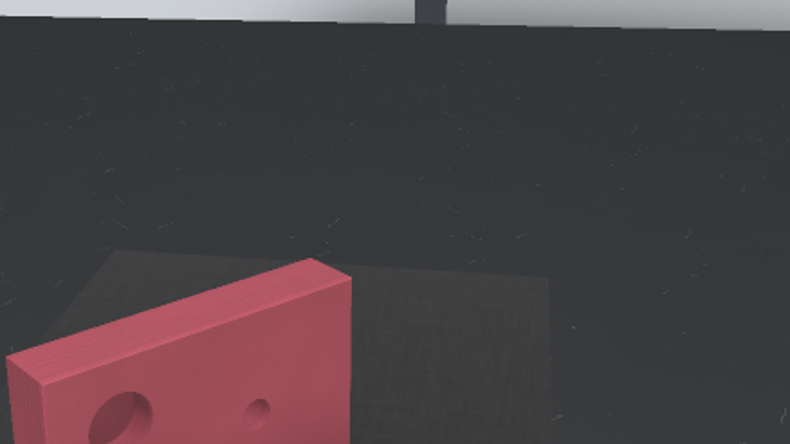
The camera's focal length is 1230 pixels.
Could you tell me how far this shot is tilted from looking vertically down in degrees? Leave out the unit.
69
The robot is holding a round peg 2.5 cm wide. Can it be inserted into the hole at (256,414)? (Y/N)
N.
